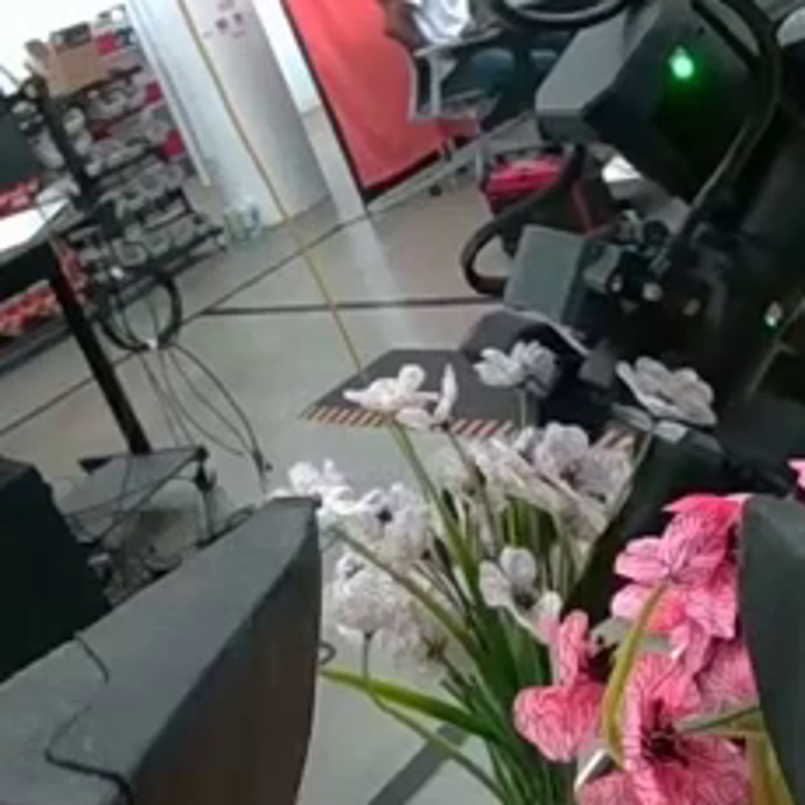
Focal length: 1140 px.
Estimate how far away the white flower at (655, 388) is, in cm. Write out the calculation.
Real span ≈ 3.2 cm
Opposite edges: (621, 379), (712, 404)
Span in the image = √((712 − 621)² + (404 − 379)²) = 94 px
Distance = focal length × real span / span in the image = 1140 × 3.2 / 94 = 38.8 cm
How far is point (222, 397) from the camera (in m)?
4.250
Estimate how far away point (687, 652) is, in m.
0.213
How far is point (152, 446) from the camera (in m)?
3.900
